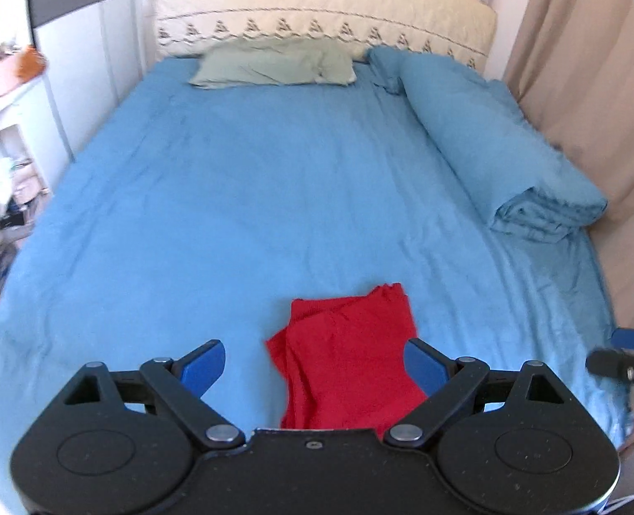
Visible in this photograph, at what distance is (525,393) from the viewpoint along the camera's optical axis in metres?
0.07

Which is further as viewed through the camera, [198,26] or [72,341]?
[198,26]

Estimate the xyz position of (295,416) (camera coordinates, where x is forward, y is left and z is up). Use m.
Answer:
(0.413, 0.032, -0.231)

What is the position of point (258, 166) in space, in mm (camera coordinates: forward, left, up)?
(770, 149, 235)

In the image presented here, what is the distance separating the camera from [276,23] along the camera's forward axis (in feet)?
3.82

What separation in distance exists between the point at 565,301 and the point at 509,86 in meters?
1.11

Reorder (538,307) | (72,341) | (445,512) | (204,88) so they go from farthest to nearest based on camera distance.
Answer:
(204,88)
(538,307)
(72,341)
(445,512)

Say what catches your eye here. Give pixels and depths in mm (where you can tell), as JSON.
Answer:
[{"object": "blue bed sheet", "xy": [234, 216], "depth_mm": 649}, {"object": "green pillow", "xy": [275, 67], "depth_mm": 1064}, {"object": "rolled blue duvet", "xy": [501, 150], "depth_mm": 677}, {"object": "beige curtain", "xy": [575, 75]}, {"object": "red cloth", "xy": [347, 358], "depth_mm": 482}, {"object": "headboard", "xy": [326, 21], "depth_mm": 1193}]

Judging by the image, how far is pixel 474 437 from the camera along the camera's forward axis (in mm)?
54

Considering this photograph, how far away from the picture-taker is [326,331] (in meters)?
0.51

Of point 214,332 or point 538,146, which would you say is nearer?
point 214,332

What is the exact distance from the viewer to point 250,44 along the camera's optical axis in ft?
3.69

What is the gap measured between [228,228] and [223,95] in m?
0.67

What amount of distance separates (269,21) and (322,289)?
1.32 meters

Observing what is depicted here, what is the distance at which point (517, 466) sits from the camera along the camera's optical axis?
0.137 feet

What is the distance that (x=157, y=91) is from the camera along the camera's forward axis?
3.203 feet

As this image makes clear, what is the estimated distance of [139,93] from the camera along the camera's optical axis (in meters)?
0.95

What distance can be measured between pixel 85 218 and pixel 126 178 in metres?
0.16
